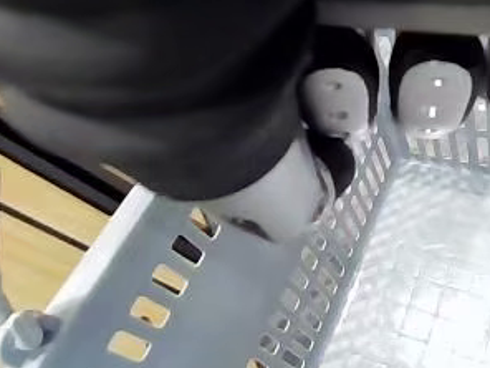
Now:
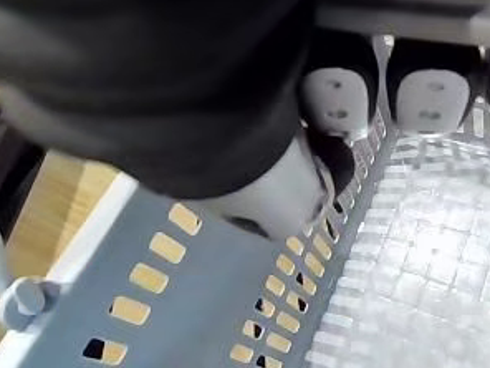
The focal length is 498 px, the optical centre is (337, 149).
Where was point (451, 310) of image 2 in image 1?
out of view
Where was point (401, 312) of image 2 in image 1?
out of view
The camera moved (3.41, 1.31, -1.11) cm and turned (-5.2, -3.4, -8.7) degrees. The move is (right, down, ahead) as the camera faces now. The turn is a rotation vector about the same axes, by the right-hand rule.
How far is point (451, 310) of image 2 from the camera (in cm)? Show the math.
Same point in image 1: out of view, so can't triangulate
Estimated depth: about 30.8 cm
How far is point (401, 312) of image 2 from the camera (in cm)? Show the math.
Same point in image 1: out of view, so can't triangulate
Estimated depth: about 31.2 cm
